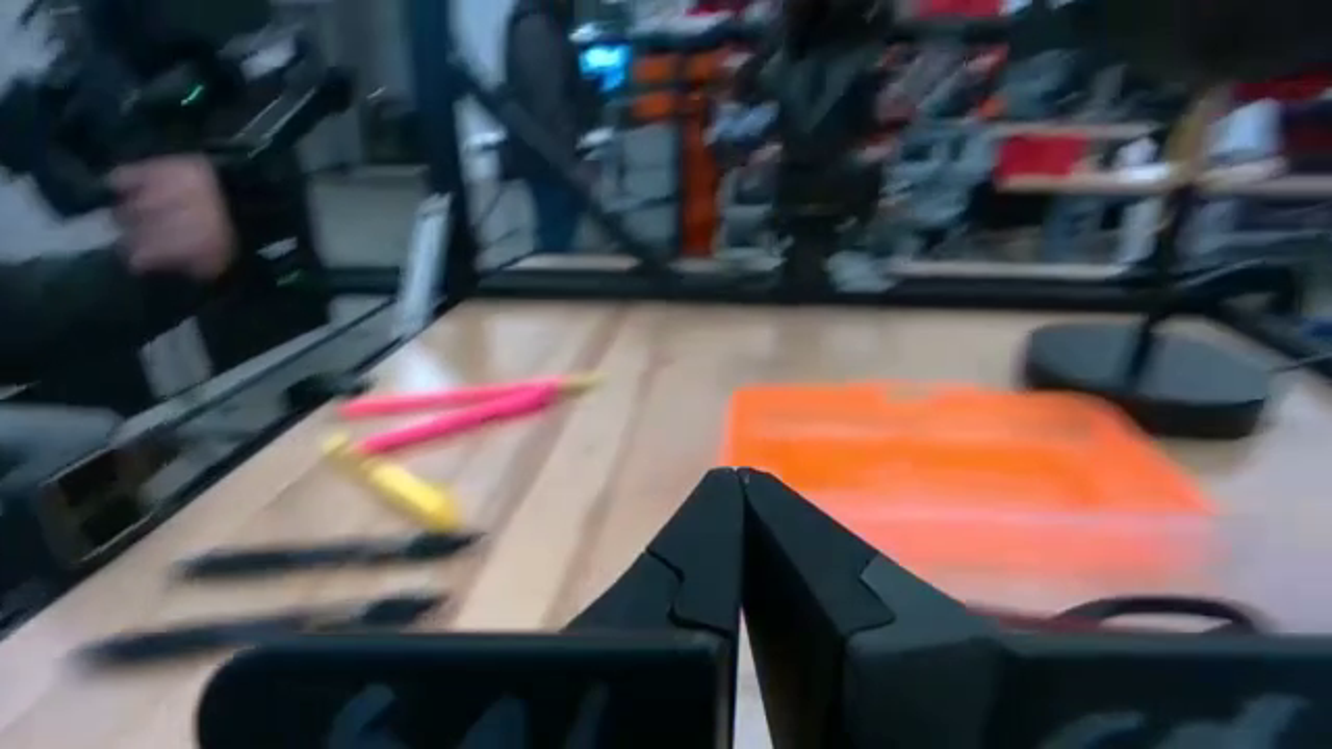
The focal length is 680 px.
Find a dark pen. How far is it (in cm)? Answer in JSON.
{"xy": [261, 560], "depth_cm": 31.3}
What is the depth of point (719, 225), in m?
2.371
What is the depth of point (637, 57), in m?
2.354
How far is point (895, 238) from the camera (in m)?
2.026
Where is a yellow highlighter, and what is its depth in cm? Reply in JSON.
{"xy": [419, 498], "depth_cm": 35.7}
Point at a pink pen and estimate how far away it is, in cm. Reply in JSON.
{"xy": [367, 406], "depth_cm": 46.9}
